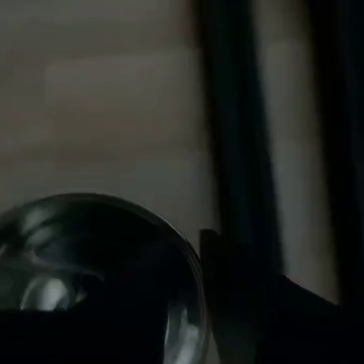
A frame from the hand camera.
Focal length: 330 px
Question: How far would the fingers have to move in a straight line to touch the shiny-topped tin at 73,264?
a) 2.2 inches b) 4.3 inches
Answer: a

